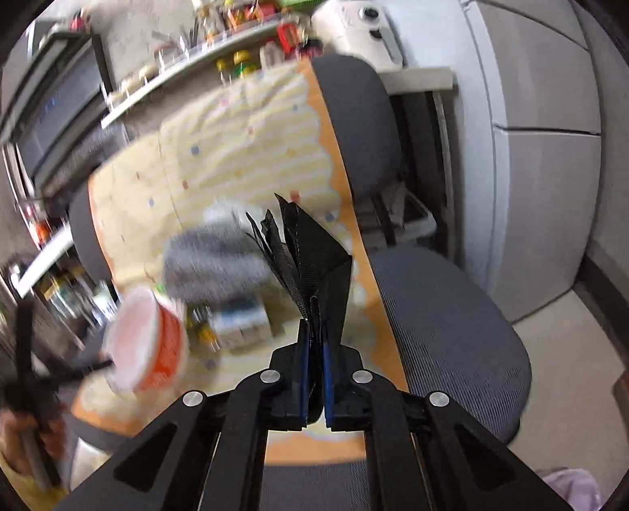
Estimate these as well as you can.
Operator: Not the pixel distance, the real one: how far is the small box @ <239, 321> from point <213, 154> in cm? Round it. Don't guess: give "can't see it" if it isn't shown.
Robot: It's about 27cm.
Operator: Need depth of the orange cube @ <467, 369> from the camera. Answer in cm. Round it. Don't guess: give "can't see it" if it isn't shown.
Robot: can't see it
